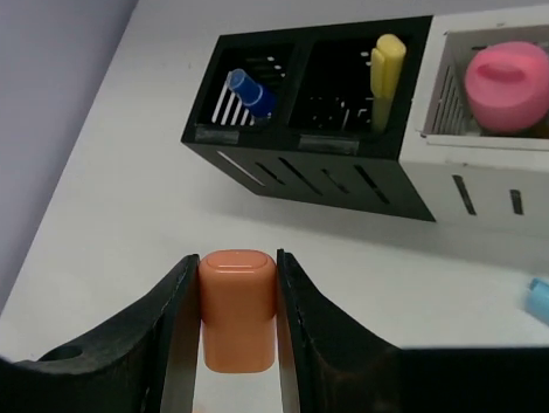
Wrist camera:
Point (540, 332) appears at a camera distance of 0.328 meters.
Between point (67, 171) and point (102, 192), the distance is 0.102 meters.
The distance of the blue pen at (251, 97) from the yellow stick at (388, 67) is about 0.103 meters.
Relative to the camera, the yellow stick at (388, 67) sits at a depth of 0.315 meters.
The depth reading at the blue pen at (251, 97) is 0.355 meters.
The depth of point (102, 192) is 0.621 meters.
